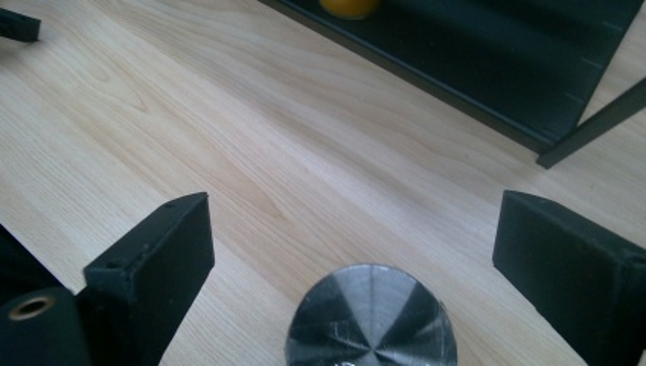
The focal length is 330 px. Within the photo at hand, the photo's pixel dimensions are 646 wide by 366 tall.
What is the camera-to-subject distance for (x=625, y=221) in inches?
9.30

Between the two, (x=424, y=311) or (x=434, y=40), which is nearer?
(x=424, y=311)

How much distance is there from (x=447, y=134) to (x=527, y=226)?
19.8cm

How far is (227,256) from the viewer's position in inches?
9.14

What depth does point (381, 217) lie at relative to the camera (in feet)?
0.79

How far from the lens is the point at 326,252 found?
23.2cm

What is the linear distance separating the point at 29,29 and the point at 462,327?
1.400ft

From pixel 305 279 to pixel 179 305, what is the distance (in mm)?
154

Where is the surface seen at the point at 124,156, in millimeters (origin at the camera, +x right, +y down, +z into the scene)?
(-158, -21, 262)

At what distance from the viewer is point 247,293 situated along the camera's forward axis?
0.22 metres

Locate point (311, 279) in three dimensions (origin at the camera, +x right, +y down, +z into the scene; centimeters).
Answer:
(-0.7, 6.6, 22.4)

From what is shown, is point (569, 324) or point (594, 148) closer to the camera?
point (569, 324)

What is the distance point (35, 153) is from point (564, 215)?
343mm

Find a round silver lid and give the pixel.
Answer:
(372, 316)

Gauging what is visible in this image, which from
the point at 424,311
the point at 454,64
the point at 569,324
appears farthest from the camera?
the point at 454,64

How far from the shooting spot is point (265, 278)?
0.741 ft

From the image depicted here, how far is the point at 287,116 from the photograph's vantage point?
0.910 ft

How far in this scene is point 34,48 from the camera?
30.4 cm
